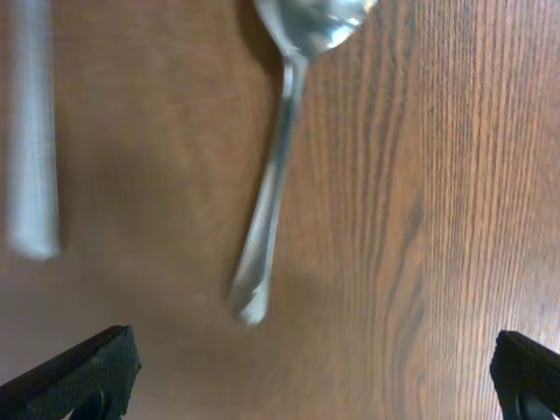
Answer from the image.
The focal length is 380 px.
[request] In this image, how far are the gripper's fingertips from the spoon at column 310, row 25 (meters)? Format: JSON
[reply] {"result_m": 0.105}
[request] Along the approach direction, how far is the utensil at column 33, row 200 past the fingertips (meters)? Format: JSON
[reply] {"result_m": 0.084}
[request] Along the gripper's own up/down axis, how far is the utensil at column 33, row 200 from the gripper's pointing line (meters)? Format: JSON Count down as positive.
[reply] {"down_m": -0.004}
[request] Is the target, the utensil at column 33, row 200, left or right of where the fingers are? Format: JSON
[reply] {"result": "left"}
